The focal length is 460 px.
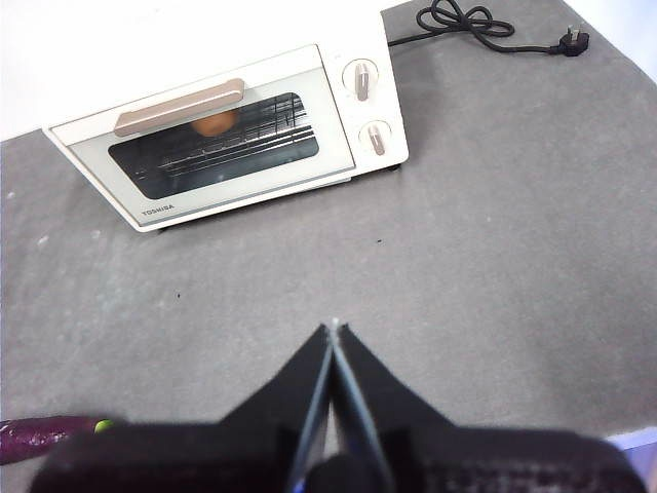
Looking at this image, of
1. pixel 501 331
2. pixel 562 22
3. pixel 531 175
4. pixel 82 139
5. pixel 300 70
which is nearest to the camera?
pixel 501 331

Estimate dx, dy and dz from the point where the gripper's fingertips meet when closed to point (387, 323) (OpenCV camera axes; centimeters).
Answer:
(5.1, 5.2, 32.6)

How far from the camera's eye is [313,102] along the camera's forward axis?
484 mm

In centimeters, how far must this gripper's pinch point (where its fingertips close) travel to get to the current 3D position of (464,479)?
8.2

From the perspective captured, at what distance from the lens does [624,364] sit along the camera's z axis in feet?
1.249

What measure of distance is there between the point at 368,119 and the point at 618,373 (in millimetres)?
335

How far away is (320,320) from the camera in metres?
0.481

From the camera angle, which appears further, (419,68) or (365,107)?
(419,68)

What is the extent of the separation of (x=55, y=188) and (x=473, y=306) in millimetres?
680

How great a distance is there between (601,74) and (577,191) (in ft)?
0.688

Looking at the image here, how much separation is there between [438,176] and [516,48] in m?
0.261

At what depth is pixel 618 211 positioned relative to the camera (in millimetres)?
471

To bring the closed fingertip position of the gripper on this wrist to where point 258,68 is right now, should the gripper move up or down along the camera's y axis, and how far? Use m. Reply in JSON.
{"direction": "up", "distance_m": 0.196}

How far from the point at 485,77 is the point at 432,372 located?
0.444 m

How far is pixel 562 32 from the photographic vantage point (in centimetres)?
67.4

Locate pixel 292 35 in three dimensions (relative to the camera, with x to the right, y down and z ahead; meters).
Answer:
(-0.042, -0.199, 0.440)

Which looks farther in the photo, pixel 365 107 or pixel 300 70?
pixel 365 107

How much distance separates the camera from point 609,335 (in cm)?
39.8

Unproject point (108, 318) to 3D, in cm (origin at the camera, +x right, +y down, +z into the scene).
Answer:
(-27.3, 8.8, 55.6)

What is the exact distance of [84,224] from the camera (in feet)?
2.229

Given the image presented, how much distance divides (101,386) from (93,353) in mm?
47

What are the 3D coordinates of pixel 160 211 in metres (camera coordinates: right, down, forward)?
(-0.220, -0.042, 0.580)

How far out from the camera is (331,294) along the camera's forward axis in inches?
19.61

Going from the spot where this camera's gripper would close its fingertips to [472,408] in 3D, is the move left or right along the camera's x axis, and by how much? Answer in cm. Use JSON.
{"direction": "right", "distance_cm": 11.4}

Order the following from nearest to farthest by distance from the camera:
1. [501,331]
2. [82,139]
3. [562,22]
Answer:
1. [501,331]
2. [82,139]
3. [562,22]

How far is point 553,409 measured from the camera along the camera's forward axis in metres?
0.374

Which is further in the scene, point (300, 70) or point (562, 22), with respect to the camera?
point (562, 22)
